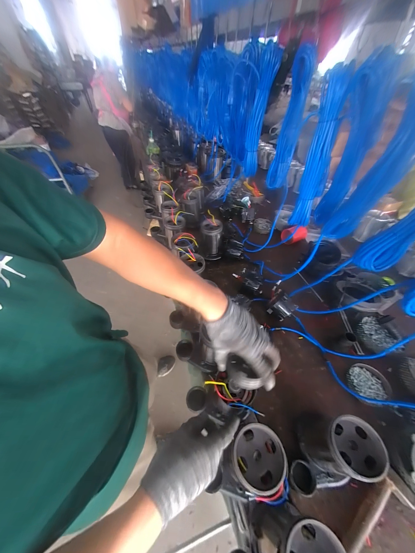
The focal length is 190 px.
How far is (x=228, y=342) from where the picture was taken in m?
0.34

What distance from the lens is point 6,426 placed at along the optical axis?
156mm

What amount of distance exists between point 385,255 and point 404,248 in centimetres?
3.0

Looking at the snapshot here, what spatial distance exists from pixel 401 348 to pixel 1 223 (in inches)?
37.26

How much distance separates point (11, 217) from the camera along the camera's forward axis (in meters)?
0.19

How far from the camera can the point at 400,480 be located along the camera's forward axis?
410mm

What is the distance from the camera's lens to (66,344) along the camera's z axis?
22.1cm

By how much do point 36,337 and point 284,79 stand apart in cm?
82.9

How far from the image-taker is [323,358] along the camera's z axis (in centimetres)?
60.3

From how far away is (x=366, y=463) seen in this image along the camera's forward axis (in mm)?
342

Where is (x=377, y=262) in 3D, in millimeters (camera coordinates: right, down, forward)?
(376, -30, 423)

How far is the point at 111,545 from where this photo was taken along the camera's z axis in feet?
0.70

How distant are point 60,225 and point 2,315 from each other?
0.13m

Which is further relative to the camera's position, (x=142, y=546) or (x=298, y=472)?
(x=298, y=472)

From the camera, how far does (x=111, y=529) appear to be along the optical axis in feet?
0.73

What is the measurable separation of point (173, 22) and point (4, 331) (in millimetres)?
2150

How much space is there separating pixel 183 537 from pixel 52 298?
4.069ft

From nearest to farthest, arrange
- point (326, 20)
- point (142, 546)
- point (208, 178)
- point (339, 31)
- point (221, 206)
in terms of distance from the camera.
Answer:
point (142, 546), point (326, 20), point (339, 31), point (221, 206), point (208, 178)

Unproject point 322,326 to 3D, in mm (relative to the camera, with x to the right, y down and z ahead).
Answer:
(412, 181, 686)

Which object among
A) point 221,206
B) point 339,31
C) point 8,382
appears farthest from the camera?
point 221,206

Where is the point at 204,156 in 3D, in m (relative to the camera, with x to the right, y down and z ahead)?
(-0.024, -0.842, 1.338)

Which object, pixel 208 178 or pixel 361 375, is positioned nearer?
pixel 361 375

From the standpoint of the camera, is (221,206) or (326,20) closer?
(326,20)
